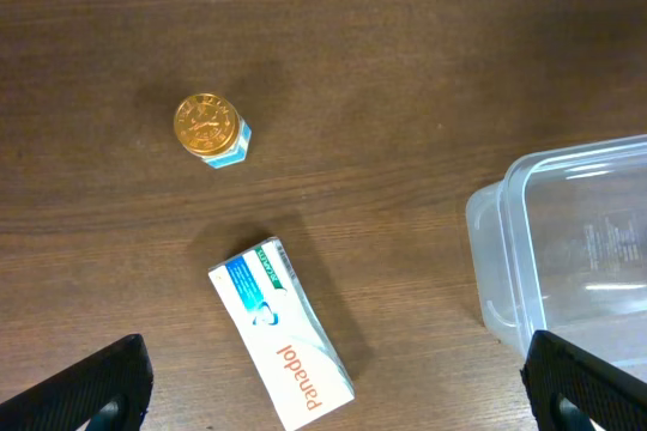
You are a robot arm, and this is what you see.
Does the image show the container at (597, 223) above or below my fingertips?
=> above
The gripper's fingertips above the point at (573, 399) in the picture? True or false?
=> true
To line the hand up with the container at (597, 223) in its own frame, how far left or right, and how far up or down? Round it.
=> 20 centimeters to the right, 6 centimeters down
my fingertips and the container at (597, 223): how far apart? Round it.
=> 29 centimeters
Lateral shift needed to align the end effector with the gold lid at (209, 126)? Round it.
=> 8 centimeters to the left
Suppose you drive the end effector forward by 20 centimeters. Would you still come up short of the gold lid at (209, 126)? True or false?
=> false
